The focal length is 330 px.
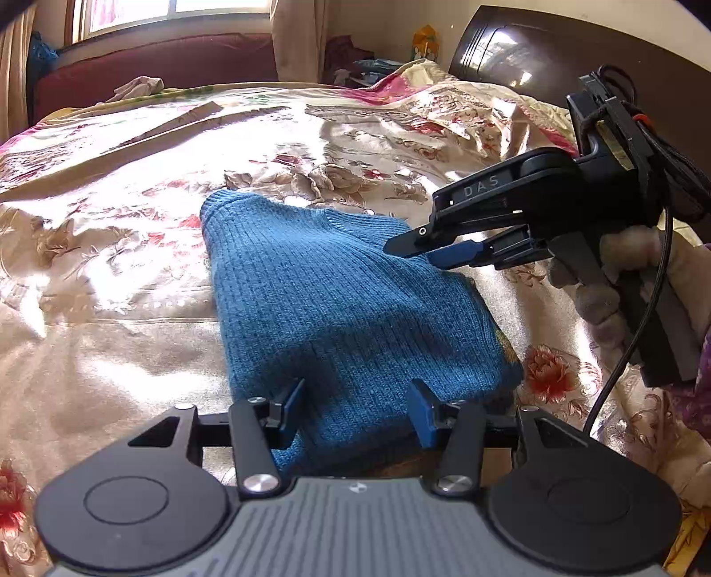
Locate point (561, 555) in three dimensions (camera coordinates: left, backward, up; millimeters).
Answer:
(-33, -34, -40)

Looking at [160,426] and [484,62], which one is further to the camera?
[484,62]

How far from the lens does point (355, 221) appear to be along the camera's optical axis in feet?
0.953

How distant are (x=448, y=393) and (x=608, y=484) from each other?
0.121 m

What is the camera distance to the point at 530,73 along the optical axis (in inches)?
35.76

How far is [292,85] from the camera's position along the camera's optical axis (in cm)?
94.3

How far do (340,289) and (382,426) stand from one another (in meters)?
0.086

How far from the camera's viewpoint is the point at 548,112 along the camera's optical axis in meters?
0.646

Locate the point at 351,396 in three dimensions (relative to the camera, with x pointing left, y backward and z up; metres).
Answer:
(0.003, -0.167, -0.046)

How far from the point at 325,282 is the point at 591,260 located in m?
0.162

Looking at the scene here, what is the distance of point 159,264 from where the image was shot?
0.838 feet

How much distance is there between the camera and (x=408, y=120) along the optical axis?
74.5cm

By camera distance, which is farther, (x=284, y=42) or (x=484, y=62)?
(x=284, y=42)

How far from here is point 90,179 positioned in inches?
14.07

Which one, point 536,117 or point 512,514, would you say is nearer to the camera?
point 512,514

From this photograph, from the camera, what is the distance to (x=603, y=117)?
121 mm

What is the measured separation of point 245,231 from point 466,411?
207 mm

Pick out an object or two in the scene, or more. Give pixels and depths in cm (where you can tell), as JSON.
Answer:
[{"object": "dark headboard", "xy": [555, 48]}, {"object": "blue ribbed knit sweater", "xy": [337, 302], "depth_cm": 19.3}, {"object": "crumpled cloth", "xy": [137, 86], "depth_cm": 108.4}, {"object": "maroon sofa", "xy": [155, 66], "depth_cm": 123.4}, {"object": "floral bedspread", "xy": [133, 222], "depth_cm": 29.3}]
